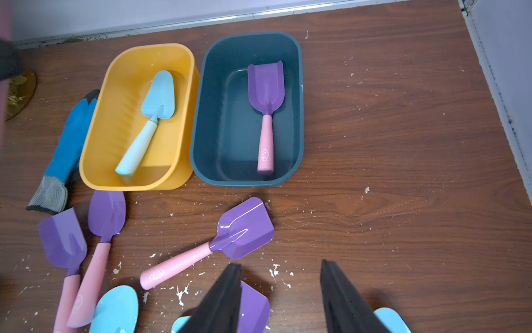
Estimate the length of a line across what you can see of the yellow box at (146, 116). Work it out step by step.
Actual size: about 17.2 cm
Opposite edges: (93, 113), (193, 120)
Size in pixels = sqrt((193 - 93)^2 + (120 - 113)^2) = 100 px
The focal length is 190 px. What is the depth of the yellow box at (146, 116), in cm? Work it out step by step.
Depth = focal length * actual size / size in pixels = 190 * 17.2 / 100 = 32.7 cm
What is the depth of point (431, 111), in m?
0.33
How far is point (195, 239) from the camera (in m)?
0.31
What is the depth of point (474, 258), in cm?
26.2
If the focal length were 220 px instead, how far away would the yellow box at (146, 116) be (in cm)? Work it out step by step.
Depth = focal length * actual size / size in pixels = 220 * 17.2 / 100 = 37.8 cm
